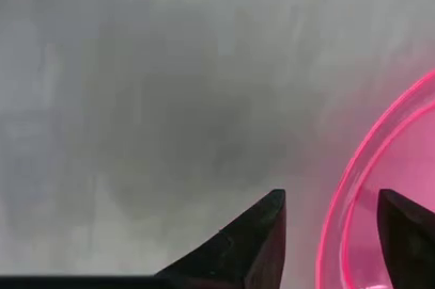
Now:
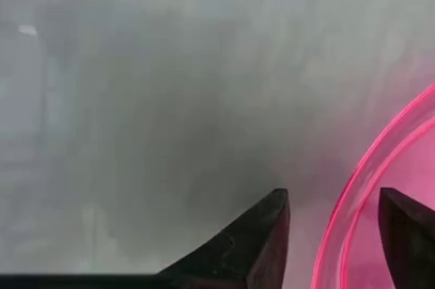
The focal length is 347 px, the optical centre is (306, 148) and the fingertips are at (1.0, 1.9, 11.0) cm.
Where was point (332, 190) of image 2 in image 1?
[331, 176]
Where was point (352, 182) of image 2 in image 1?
[350, 169]
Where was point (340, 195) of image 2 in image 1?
[339, 182]
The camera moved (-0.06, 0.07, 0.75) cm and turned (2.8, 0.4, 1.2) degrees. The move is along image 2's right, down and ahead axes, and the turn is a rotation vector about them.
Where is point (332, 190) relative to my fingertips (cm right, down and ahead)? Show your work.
Match in image 1: (331, 176)
Lens distortion: small
Corrected for the turn = (331, 176) rotated by (-2.8, -0.4, -1.2) degrees = (329, 193)
Disparity in x = 329 - 332 = -3 px, too small to triangulate
Estimated depth ≈ 12.1 cm
Right of the camera = (x - centre x) · depth / focal length = (332 - 306) · 12.1 / 347 = 0.9 cm
Down from the camera = (y - centre y) · depth / focal length = (190 - 148) · 12.1 / 347 = 1.5 cm
From the fingertips = (right, down, depth) - fingertips = (0.9, 1.5, 12.1) - (1.0, 1.9, 11.0) = (-0.1, -0.4, 1.1) cm
If I closed now, would that point be between the fingertips? maybe
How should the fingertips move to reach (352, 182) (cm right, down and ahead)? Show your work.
Match in image 1: (350, 169)
Lens distortion: small
Corrected for the turn = (350, 169) rotated by (-2.8, -0.4, -1.2) degrees = (348, 185)
Disparity in x = 348 - 352 = -4 px, too small to triangulate
Estimated depth ≈ 12.2 cm
Right of the camera = (x - centre x) · depth / focal length = (352 - 306) · 12.2 / 347 = 1.6 cm
Down from the camera = (y - centre y) · depth / focal length = (182 - 148) · 12.2 / 347 = 1.2 cm
From the fingertips = (right, down, depth) - fingertips = (1.6, 1.2, 12.2) - (1.0, 1.9, 11.0) = (0.6, -0.7, 1.2) cm
If I closed now, would that point be between the fingertips? maybe
